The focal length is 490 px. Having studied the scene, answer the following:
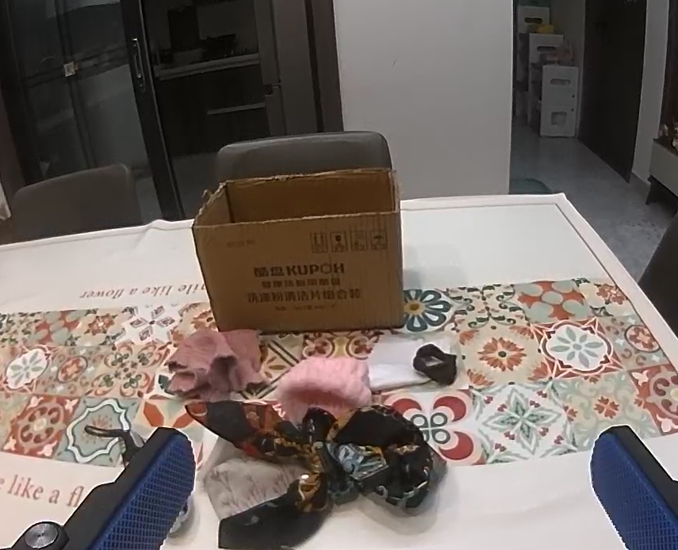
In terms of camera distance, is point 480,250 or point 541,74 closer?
point 480,250

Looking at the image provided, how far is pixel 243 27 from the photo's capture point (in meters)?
3.44

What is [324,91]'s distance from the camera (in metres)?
1.57

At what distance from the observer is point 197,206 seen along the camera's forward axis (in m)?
2.86

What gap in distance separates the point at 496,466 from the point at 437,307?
0.25 metres

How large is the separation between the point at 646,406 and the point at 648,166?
258.4 centimetres

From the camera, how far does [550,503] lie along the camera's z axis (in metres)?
0.35

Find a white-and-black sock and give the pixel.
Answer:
(412,365)

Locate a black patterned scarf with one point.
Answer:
(337, 456)

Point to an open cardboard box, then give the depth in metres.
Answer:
[304,250], 0.522 metres

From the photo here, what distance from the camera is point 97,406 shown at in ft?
1.68

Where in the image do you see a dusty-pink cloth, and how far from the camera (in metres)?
(219, 361), 0.496 metres

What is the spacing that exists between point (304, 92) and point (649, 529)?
1.80 meters

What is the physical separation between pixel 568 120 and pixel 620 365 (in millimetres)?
3507

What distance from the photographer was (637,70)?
2.36 metres

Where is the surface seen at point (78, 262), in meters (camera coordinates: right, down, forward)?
(-0.499, -0.026, 0.842)

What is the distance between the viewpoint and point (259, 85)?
11.076 feet

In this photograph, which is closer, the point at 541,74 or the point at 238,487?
the point at 238,487

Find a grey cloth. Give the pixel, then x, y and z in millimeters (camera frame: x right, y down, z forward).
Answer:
[243,483], at (-85, 176, 385)

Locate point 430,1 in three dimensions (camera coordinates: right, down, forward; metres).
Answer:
(0.273, -0.880, 1.376)

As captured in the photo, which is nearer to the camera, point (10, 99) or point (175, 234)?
point (175, 234)

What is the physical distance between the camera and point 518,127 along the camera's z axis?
11.988 ft
